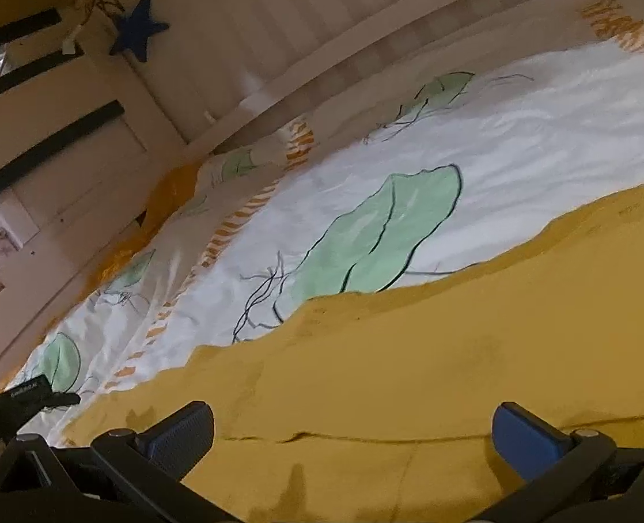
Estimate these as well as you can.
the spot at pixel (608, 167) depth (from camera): 25 cm
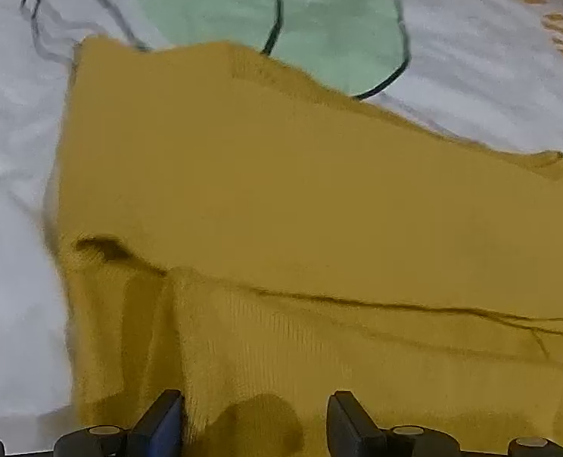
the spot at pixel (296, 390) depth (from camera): 15 cm
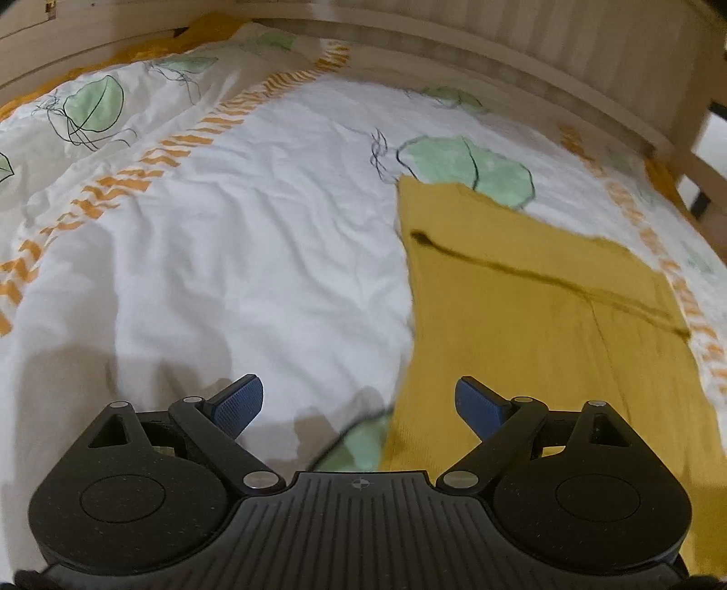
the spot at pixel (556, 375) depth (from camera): 21 cm
